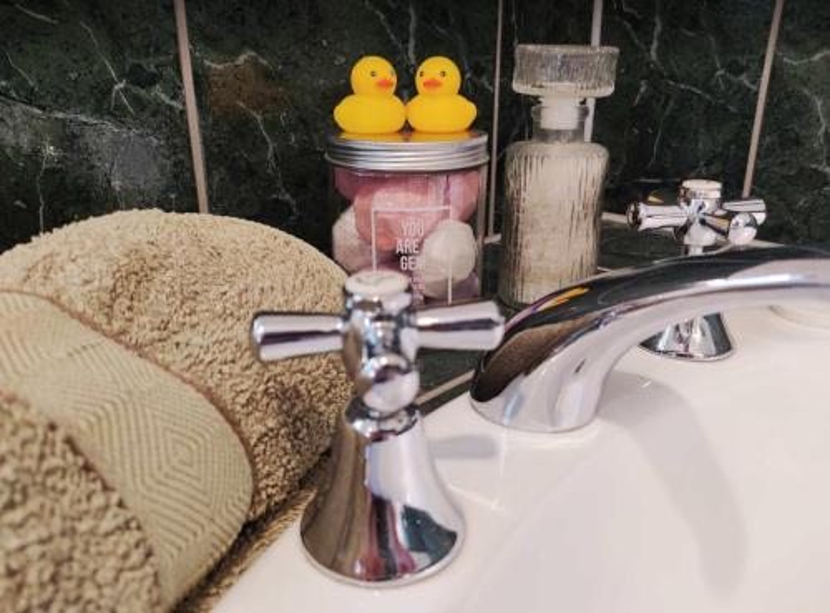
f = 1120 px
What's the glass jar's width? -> Roughly 0.094 m
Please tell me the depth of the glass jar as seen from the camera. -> Roughly 0.548 m
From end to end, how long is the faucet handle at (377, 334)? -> Roughly 0.086 m
